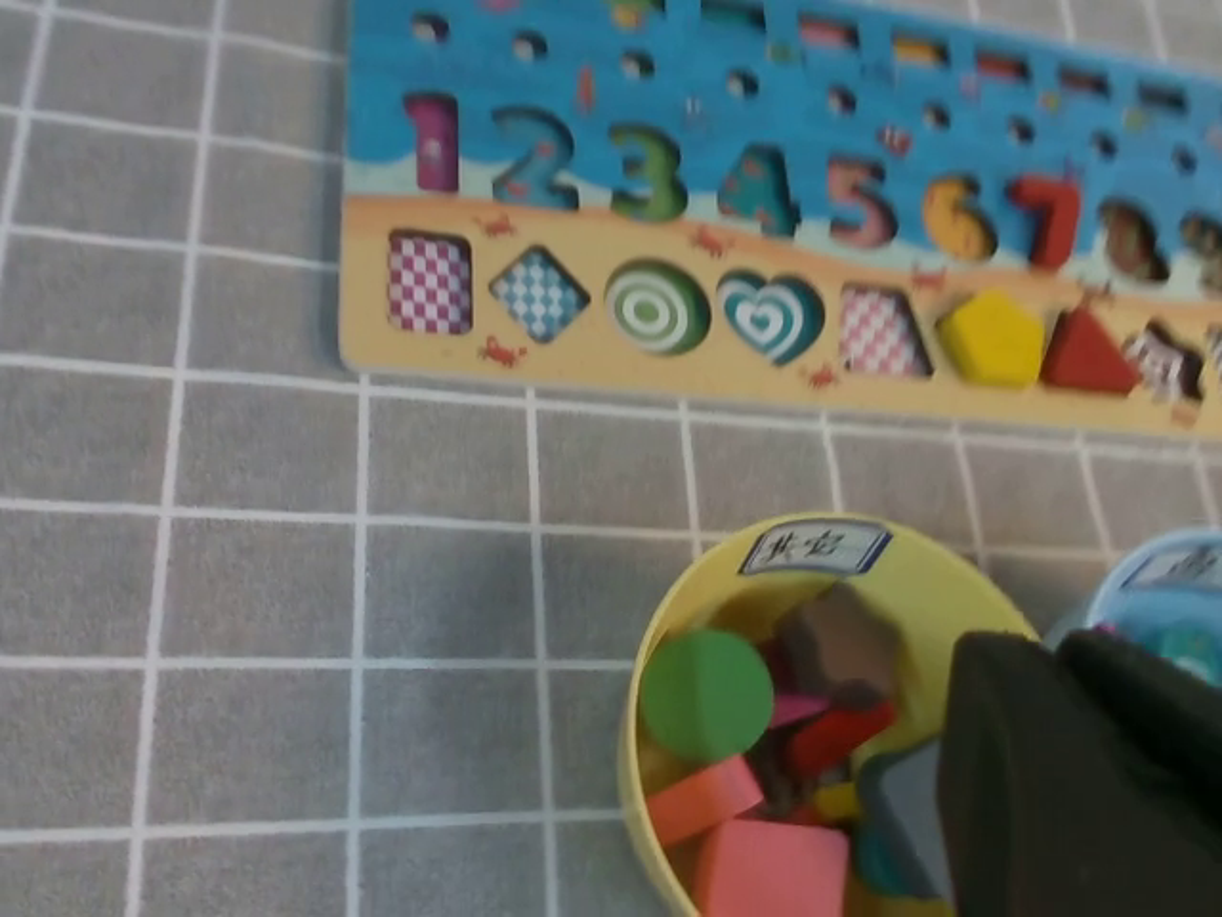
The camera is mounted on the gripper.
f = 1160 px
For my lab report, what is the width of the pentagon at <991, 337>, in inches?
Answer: about 1.4 inches
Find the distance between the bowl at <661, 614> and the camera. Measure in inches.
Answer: about 10.4 inches
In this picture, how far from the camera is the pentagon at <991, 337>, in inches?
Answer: about 14.9 inches
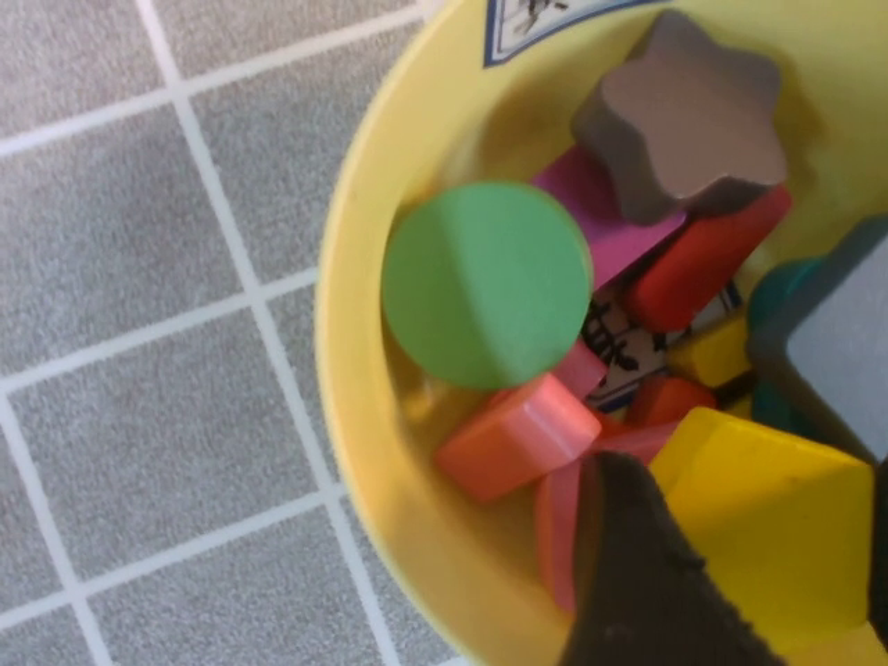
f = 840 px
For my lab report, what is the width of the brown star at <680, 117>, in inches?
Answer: about 1.3 inches
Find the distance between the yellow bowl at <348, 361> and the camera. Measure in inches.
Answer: about 4.6 inches
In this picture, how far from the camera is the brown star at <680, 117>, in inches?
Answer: about 5.2 inches
